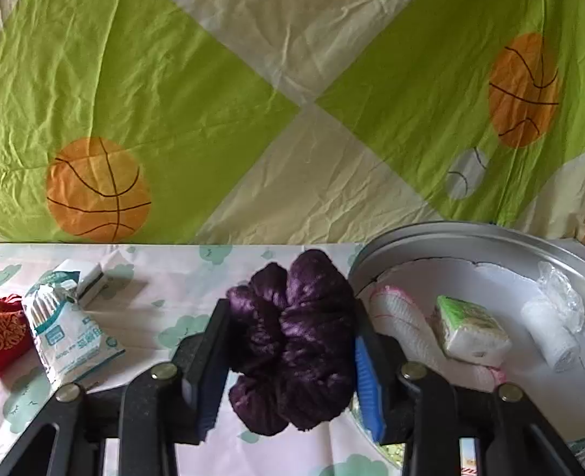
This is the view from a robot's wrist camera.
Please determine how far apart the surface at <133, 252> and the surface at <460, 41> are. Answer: 18.7in
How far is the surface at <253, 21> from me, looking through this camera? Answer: 10.5in
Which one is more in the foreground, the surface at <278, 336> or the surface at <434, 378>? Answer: the surface at <434, 378>
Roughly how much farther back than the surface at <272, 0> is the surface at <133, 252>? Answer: 4.8in
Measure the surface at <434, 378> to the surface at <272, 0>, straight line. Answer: 12.9in
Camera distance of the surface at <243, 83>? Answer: 11.8in
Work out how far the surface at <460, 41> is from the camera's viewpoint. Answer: 12.0in
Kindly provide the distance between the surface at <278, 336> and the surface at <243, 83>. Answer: 10.8in
